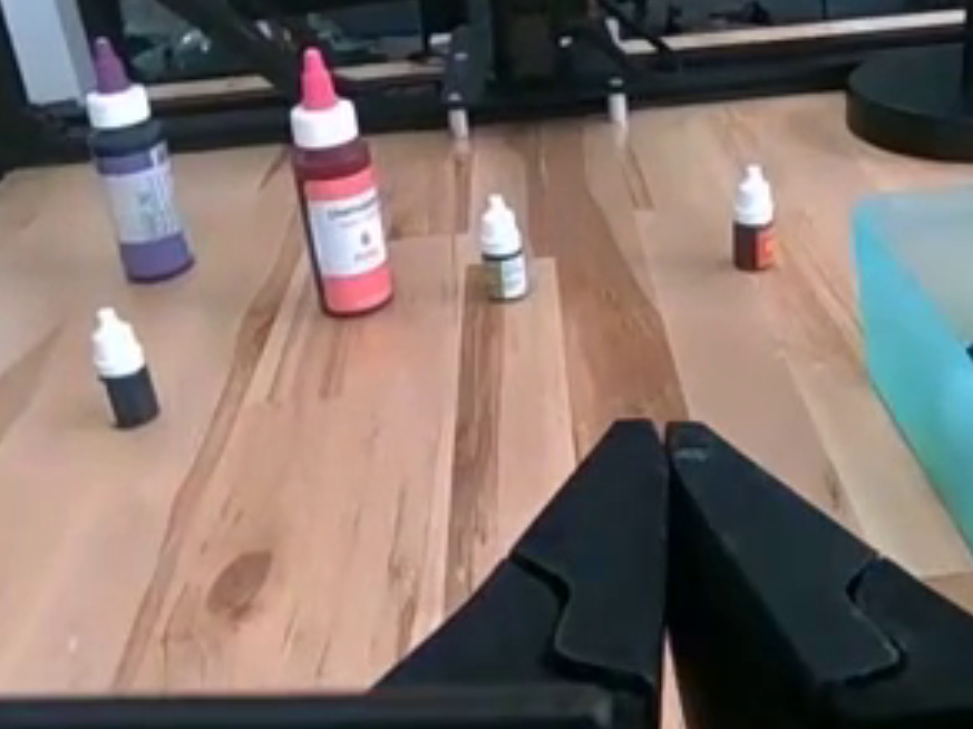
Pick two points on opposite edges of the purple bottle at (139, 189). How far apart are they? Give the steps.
Real size ≈ 12.3 cm
Edge pixels: (99, 40), (164, 279)
Size in the image = sqrt((164 - 99)^2 + (279 - 40)^2) = 248 px
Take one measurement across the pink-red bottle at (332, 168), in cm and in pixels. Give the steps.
Real size ≈ 12.0 cm
Edge pixels: (309, 51), (361, 313)
Size in the image = sqrt((361 - 309)^2 + (313 - 51)^2) = 267 px
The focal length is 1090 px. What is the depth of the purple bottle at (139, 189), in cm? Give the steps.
Depth = focal length * real size / size in the image = 1090 * 12.3 / 248 = 54.1 cm
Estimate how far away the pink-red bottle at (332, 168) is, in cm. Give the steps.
Depth = focal length * real size / size in the image = 1090 * 12.0 / 267 = 49.0 cm
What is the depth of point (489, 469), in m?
0.388
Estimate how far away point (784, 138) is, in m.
0.670
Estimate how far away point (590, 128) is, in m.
0.723
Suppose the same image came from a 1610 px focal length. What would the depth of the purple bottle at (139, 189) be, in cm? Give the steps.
Depth = focal length * real size / size in the image = 1610 * 12.3 / 248 = 79.9 cm
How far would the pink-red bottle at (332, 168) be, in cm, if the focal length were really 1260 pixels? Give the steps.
Depth = focal length * real size / size in the image = 1260 * 12.0 / 267 = 56.6 cm
